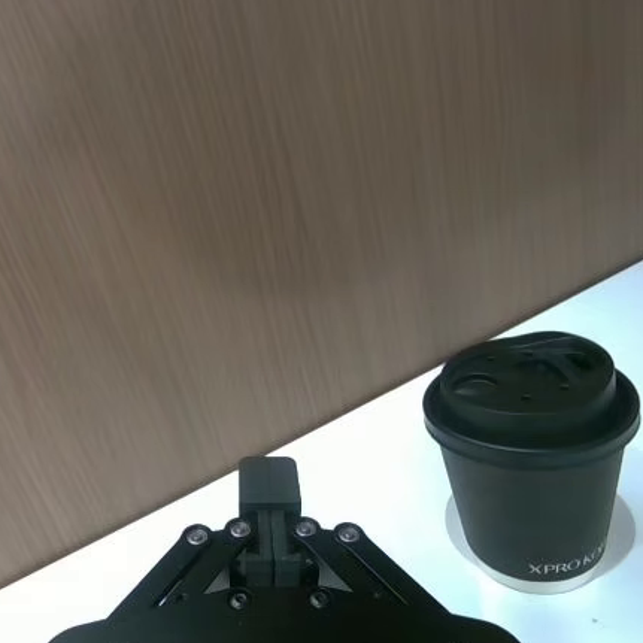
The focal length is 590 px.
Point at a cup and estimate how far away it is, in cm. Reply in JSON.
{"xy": [530, 457], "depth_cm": 23.1}
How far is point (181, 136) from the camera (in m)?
0.35
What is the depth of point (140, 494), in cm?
40.8
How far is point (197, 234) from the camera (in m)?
0.37
